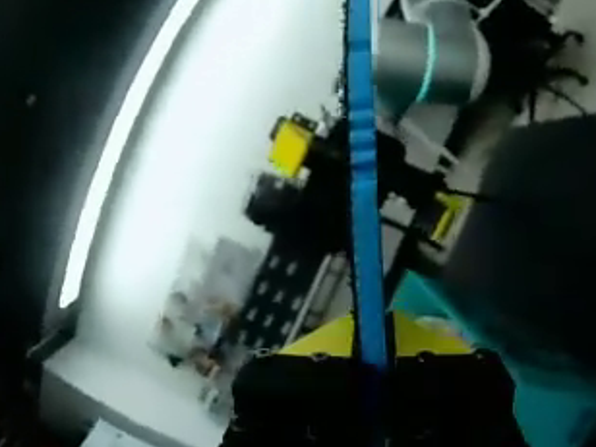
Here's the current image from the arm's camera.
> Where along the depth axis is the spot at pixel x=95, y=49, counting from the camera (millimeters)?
2732 millimeters
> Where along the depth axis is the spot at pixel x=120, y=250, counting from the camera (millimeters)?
3343 millimeters
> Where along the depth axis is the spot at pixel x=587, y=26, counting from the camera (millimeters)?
1771 millimeters
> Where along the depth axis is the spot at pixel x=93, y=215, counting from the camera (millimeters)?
2957 millimeters
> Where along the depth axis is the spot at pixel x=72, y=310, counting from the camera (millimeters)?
3357 millimeters
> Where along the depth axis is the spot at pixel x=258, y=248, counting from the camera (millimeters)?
2956 millimeters
